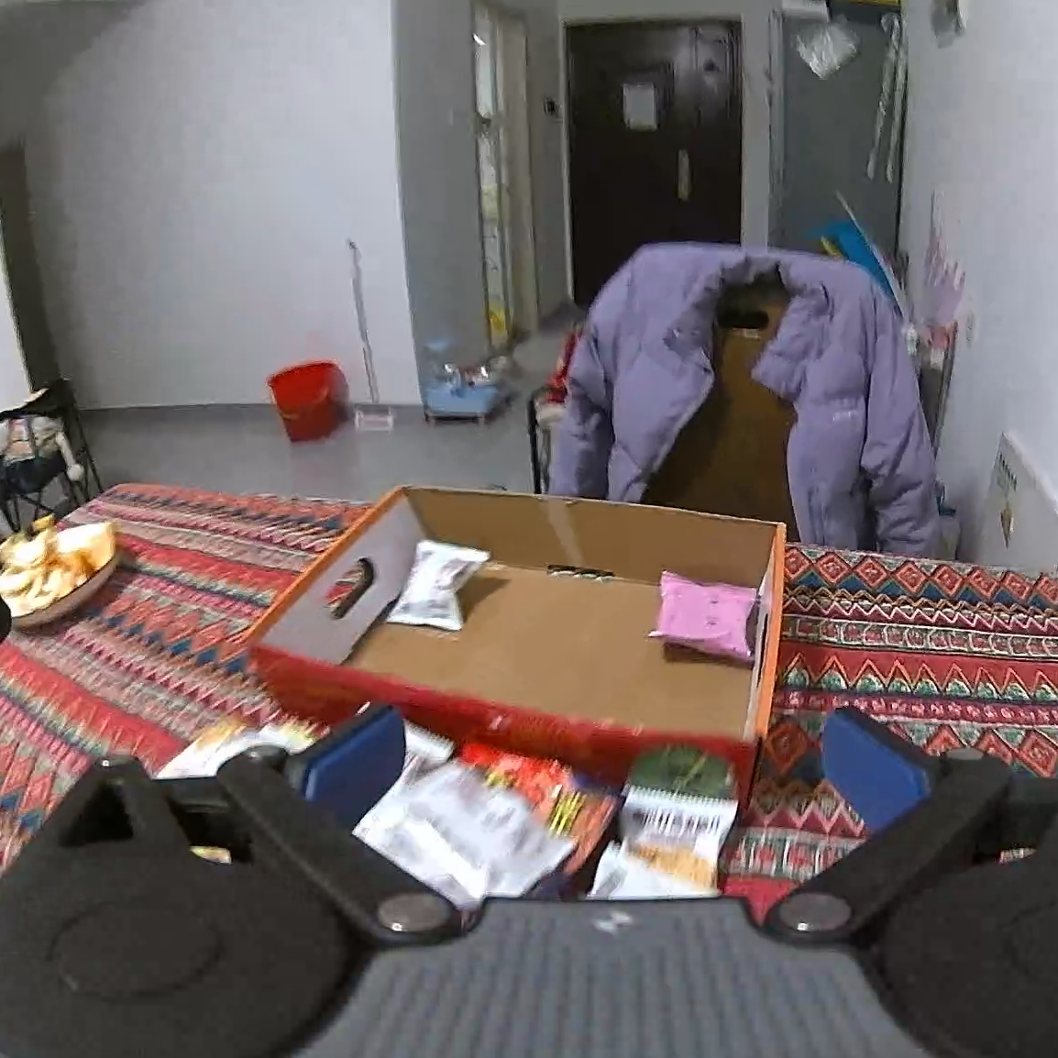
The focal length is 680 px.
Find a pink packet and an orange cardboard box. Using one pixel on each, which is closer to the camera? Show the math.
Pink packet: pixel (706, 613), depth ≈ 49.1 cm
Orange cardboard box: pixel (514, 720), depth ≈ 35.2 cm
Compare the depths: 35.2 < 49.1
Closer: orange cardboard box
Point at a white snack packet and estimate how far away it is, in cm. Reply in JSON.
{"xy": [435, 583], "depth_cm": 51.7}
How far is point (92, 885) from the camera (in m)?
0.047
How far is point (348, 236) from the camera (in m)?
2.465
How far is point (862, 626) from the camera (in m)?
0.504
